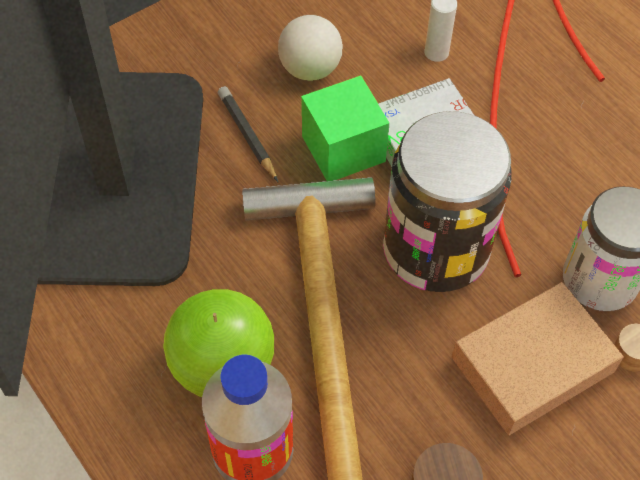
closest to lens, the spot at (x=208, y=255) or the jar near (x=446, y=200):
the jar near (x=446, y=200)
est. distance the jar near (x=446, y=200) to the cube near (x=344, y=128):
160 mm
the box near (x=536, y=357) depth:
814 mm
